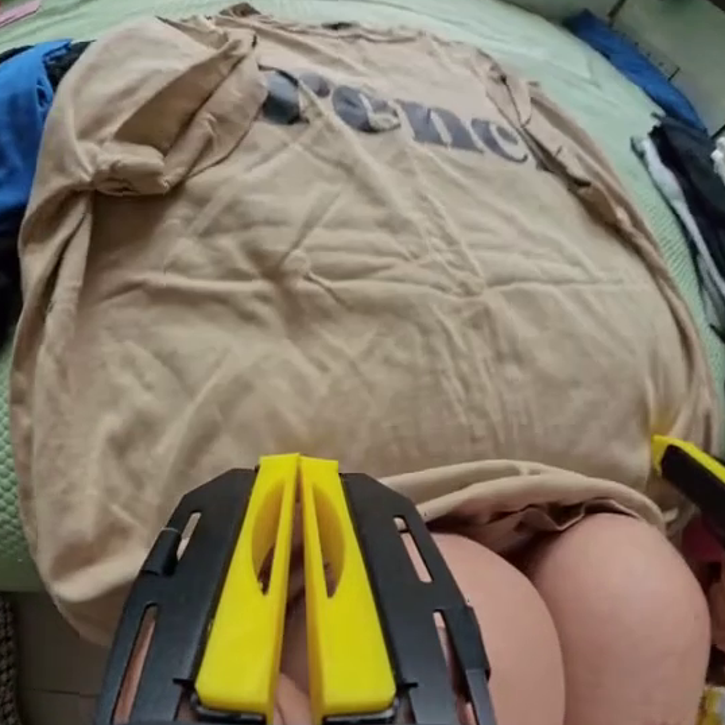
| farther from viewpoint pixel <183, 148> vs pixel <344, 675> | Pixel <183, 148>. |
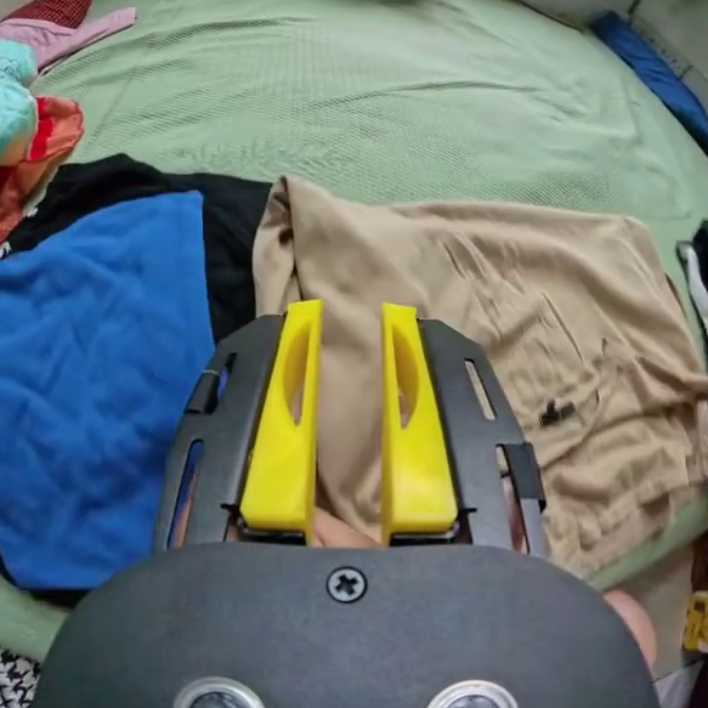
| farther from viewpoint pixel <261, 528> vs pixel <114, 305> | Pixel <114, 305>. |
